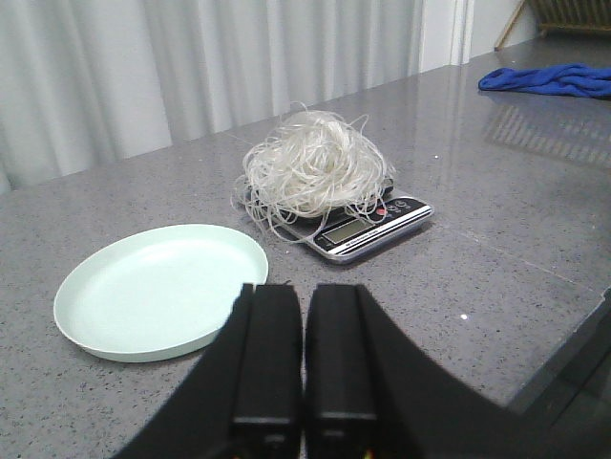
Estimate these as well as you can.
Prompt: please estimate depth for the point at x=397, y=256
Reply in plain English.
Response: Roughly 46.8 cm from the viewpoint.

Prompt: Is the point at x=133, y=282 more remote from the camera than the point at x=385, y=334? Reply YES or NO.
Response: YES

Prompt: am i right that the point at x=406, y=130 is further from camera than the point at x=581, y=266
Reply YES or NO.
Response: YES

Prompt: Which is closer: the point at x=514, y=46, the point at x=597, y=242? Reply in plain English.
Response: Looks like the point at x=597, y=242.

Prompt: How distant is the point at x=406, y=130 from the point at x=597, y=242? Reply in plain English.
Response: About 39.1 cm apart.

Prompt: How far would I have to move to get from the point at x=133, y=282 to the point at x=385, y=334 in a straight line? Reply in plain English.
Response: It's about 40.6 cm.

